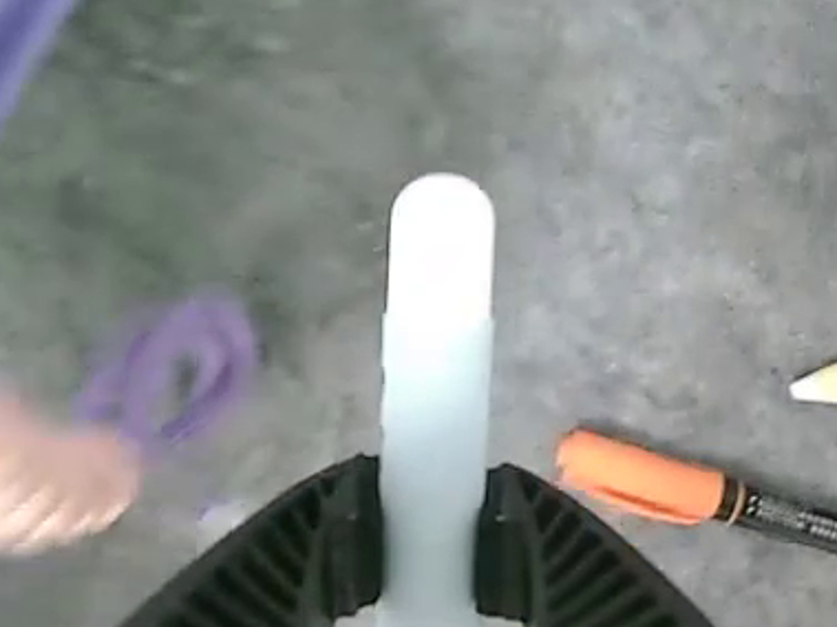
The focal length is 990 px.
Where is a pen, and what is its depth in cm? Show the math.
Pixel: (438, 310)
Opposite edges: (384, 515), (475, 519)
Span in the image = sqrt((475 - 384)^2 + (519 - 515)^2) = 91 px
Physical span: about 1.2 cm
Distance = focal length * physical span / span in the image = 990 * 1.2 / 91 = 13.1 cm
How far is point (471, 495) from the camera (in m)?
0.128
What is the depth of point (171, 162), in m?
0.240
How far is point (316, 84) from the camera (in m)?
0.236
